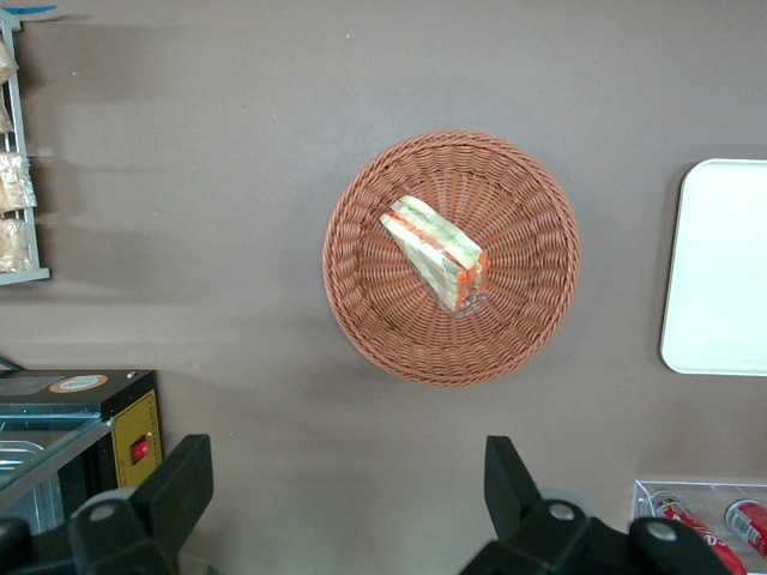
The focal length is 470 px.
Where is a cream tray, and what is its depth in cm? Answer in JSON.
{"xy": [719, 271], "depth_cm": 57.5}
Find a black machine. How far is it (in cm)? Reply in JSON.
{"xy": [83, 419], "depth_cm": 50.6}
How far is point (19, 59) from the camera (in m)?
0.569
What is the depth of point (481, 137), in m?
0.510
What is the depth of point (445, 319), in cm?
58.7
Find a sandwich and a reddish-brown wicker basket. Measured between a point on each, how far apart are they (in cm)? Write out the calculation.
Sandwich: pixel (434, 249), depth: about 48.3 cm
Reddish-brown wicker basket: pixel (526, 312), depth: about 57.3 cm
Gap across the image: about 14.1 cm
Depth gap = 57.3 - 48.3 = 9.0 cm
Total distance = sqrt(gap across the image^2 + depth gap^2) = sqrt(14.1^2 + 9.0^2) = 16.7 cm
